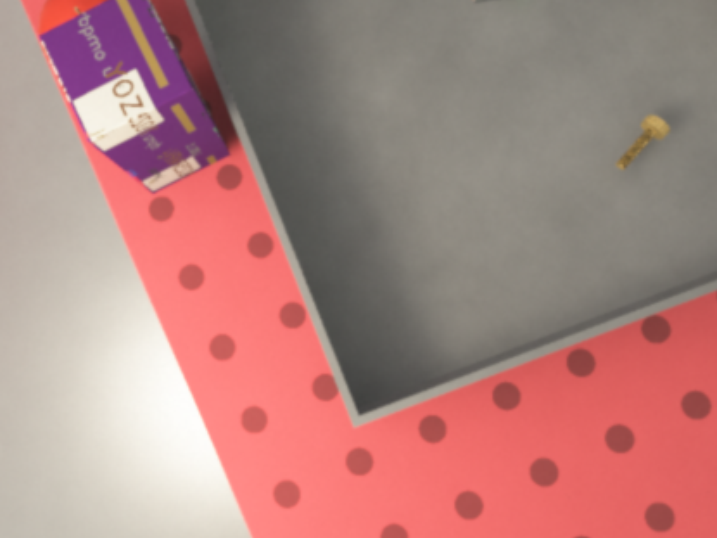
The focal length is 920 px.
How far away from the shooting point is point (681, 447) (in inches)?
27.81

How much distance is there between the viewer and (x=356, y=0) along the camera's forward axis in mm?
723

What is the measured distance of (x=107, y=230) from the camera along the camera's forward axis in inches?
60.57

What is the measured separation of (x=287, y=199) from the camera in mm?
709

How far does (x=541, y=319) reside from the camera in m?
0.708

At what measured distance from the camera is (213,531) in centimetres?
150.7

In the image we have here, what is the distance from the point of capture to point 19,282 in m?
1.527

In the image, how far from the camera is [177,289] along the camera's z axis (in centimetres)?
70.4

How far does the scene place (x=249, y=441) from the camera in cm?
69.7
